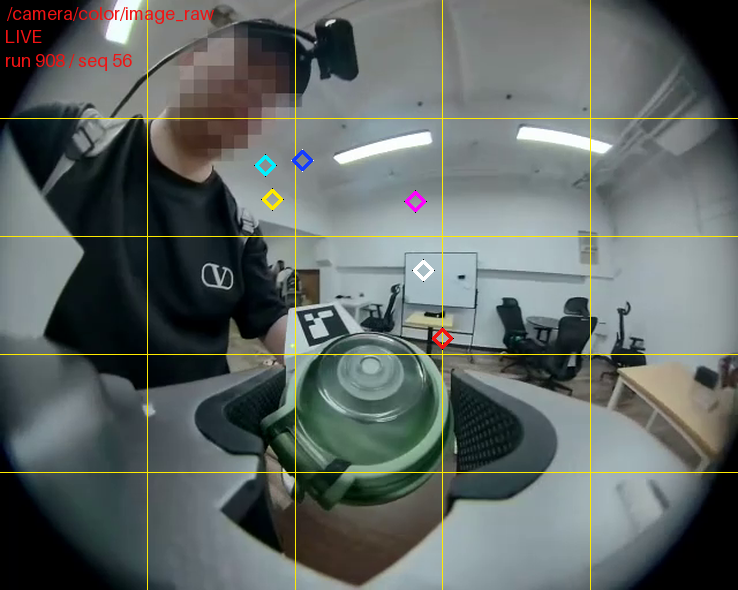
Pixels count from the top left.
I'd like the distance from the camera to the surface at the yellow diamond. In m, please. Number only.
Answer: 2.56
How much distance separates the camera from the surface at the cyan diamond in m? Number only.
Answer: 2.32
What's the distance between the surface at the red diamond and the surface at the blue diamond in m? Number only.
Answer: 4.22
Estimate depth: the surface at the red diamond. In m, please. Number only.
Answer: 3.00
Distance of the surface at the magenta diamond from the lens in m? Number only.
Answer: 2.99
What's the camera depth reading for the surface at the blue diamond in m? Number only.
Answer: 2.72
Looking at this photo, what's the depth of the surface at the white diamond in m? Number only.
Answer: 2.91
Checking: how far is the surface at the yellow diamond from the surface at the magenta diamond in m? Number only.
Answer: 2.55
